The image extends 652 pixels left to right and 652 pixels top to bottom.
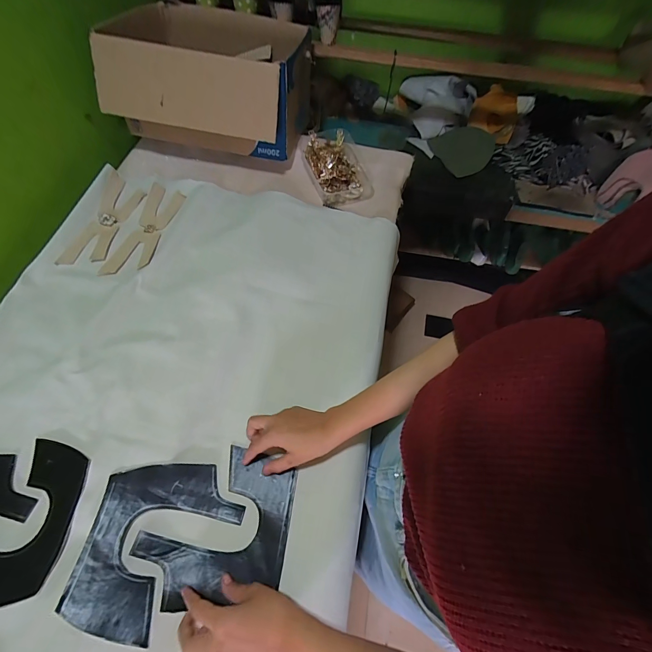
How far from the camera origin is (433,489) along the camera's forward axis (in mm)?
224

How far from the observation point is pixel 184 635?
14.02 inches

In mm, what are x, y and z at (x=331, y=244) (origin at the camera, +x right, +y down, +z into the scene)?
(10, -156, 637)

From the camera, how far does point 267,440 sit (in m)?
0.43

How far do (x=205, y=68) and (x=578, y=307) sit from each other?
67.3cm

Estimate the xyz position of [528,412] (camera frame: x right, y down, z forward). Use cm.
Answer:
(11.3, 4.8, 18.5)

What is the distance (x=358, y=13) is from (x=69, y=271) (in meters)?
0.94

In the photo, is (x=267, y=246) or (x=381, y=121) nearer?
(x=267, y=246)

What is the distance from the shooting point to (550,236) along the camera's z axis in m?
1.14

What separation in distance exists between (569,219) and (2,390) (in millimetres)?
1250

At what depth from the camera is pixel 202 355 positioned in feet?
1.69

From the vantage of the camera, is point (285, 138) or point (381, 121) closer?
point (285, 138)

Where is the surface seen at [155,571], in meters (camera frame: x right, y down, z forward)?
(-0.205, 0.295, 0.400)

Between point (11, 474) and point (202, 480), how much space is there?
0.808 ft

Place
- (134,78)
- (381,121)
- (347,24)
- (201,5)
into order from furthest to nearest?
(381,121) → (347,24) → (201,5) → (134,78)

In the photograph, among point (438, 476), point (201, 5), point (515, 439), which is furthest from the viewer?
point (201, 5)

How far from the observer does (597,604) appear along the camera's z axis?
0.446 ft

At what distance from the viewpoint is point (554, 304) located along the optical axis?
25.0 cm

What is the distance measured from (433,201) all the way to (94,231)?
0.82 metres

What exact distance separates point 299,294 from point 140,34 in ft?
2.24

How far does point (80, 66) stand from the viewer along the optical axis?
2.167 ft

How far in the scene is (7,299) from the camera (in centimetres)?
53.7

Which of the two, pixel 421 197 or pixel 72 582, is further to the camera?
pixel 421 197
